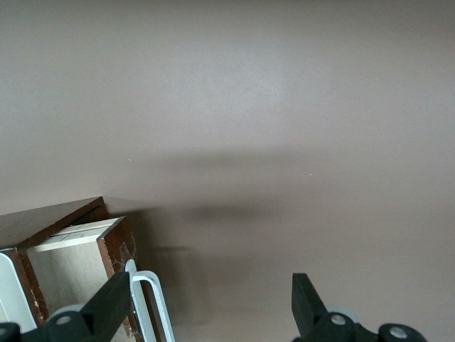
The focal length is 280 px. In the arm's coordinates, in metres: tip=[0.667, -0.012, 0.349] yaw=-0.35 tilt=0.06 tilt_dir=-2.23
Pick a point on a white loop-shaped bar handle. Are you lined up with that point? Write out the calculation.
White loop-shaped bar handle: at (136, 276)
Spot straight below the gripper: (225, 161)
Error right in the image ≈ -0.121 m
Error up in the image ≈ -0.134 m
Image right, in the arm's axes = (cos(yaw), sin(yaw)) = (cos(-0.35), sin(-0.35)) = (0.939, -0.343)
Image up, in the arm's axes = (-sin(yaw), cos(yaw)) = (0.343, 0.939)
Move = error right × image right + error up × image up = -0.121 × (0.939, -0.343) + (-0.134) × (0.343, 0.939) = (-0.160, -0.084) m
Goal = tip + move = (0.667, -0.012) + (-0.160, -0.084) = (0.507, -0.096) m
Length of the move = √((-0.160)² + (-0.084)²) = 0.181 m
Lined up (within 0.02 m)? 0.181 ≥ 0.02, so no
